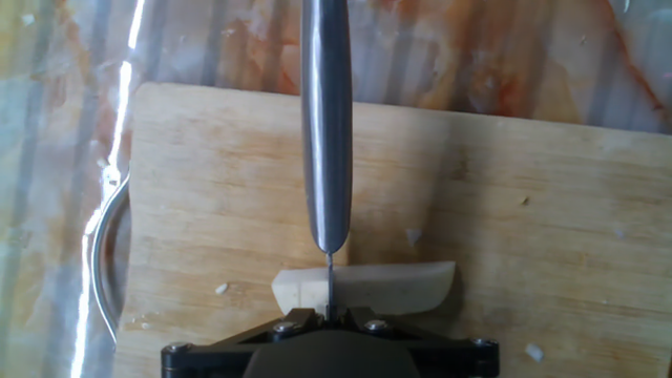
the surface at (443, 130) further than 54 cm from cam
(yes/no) No
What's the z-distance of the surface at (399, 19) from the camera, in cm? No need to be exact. Approximately 29 cm.
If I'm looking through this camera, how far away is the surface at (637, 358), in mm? That's 268 mm.
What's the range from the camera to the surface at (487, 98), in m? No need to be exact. I'd say 0.28 m.
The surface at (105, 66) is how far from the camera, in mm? It's 314 mm away.
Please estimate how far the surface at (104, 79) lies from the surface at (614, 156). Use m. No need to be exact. That's roughly 0.32 m.
